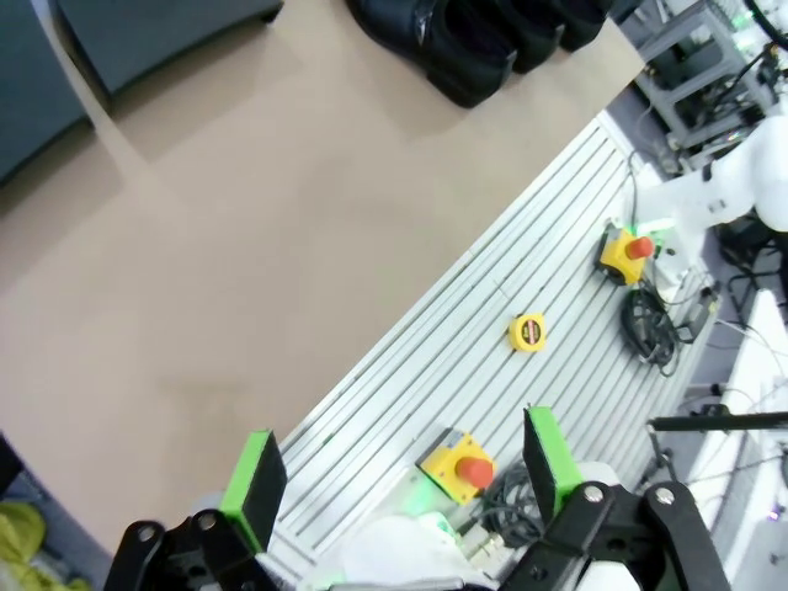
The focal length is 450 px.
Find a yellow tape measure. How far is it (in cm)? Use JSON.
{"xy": [530, 333], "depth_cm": 67.2}
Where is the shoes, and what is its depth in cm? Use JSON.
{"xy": [494, 37], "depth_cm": 48.6}
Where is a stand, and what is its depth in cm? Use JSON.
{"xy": [124, 37], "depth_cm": 32.4}
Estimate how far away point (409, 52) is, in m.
0.50
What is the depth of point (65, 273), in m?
0.35
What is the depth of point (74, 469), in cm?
32.4
